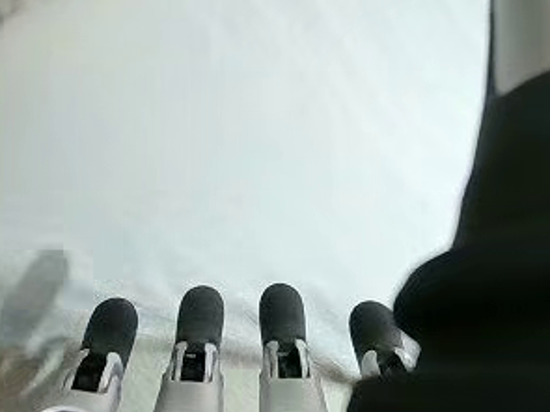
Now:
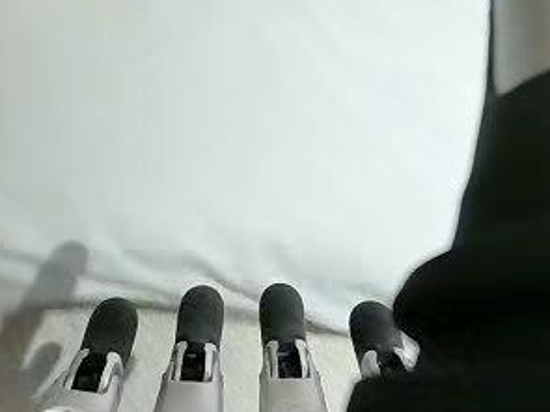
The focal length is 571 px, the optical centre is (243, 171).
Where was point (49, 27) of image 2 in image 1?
[109, 61]
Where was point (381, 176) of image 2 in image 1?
[410, 223]
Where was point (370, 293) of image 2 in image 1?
hidden
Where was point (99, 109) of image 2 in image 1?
[152, 141]
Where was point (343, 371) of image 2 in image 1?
hidden
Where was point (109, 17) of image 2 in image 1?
[164, 55]
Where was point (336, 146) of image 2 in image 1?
[369, 191]
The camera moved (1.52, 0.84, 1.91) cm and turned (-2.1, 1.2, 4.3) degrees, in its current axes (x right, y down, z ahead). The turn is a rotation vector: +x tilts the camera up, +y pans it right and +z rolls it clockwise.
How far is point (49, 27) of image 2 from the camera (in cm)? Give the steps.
In image 1: (109, 61)
Lens distortion: small
Without the rotation = (109, 61) rotated by (2.1, -1.2, -4.3) degrees = (86, 49)
Shift in x = 86 − 49 = 37 px
Pixels from centre = 86 − 243 = -157 px
Depth = (focal length × move right − pixels from centre × move ahead) ÷ shift = (571 × 1.52 − (-157) × 1.91) ÷ 37 = (867.92 − (-299.87)) ÷ 37 = 1167.79 ÷ 37 = 31.6 cm
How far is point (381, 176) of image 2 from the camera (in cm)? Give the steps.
In image 1: (410, 223)
Lens distortion: small
Without the rotation = (410, 223) rotated by (2.1, -1.2, -4.3) degrees = (399, 190)
Shift in x = 399 − 381 = 18 px
Pixels from centre = 399 − 243 = 156 px
Depth = (focal length × move right − pixels from centre × move ahead) ÷ shift = (571 × 1.52 − 156 × 1.91) ÷ 18 = (867.92 − 297.96) ÷ 18 = 569.96 ÷ 18 = 31.7 cm
